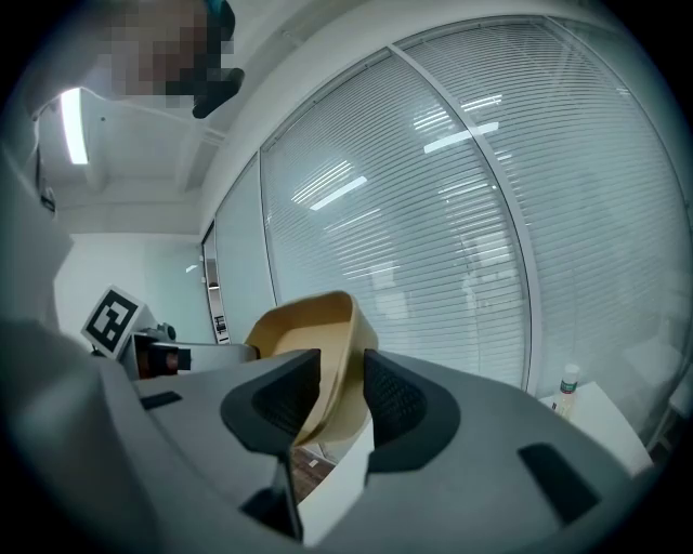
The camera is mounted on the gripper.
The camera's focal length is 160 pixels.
- measured depth of the surface at (323, 188): 682 millimetres
- tan container (x, y): (314, 326)
- the surface at (344, 252) range from camera: 638 millimetres
